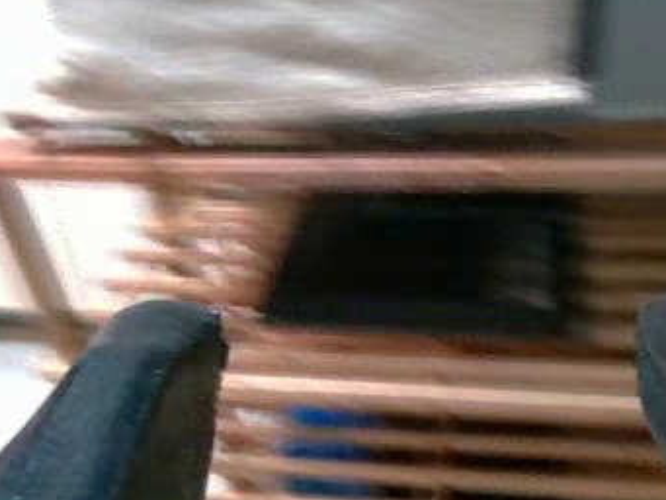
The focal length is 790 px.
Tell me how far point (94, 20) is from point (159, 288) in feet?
1.201

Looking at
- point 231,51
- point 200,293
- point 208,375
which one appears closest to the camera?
point 208,375

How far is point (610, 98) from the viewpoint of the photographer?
42.2 cm

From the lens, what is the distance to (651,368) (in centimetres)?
9.7

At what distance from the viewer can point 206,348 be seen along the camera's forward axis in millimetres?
89

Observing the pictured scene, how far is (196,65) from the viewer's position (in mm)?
465

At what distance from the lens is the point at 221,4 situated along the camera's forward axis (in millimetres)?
442

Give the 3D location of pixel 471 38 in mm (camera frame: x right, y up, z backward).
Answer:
(74, 113, -420)

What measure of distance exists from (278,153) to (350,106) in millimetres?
54

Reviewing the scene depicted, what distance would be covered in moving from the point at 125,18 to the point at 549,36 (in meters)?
0.239

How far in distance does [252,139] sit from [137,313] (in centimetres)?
39.8

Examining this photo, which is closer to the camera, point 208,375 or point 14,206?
point 208,375

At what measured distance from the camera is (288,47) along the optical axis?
0.445 m

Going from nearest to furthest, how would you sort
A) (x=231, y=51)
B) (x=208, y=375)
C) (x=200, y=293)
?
(x=208, y=375), (x=231, y=51), (x=200, y=293)

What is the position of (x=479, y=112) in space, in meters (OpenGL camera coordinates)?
(0.082, 0.077, -0.439)

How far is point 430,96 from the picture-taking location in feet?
1.445

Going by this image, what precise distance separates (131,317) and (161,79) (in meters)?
0.411

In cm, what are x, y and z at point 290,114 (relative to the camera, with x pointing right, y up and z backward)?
(-2.5, 7.9, -46.5)

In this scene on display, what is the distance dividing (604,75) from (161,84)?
0.835ft

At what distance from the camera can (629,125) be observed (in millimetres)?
427

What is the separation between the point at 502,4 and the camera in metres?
0.408

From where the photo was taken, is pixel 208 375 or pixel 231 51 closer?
pixel 208 375
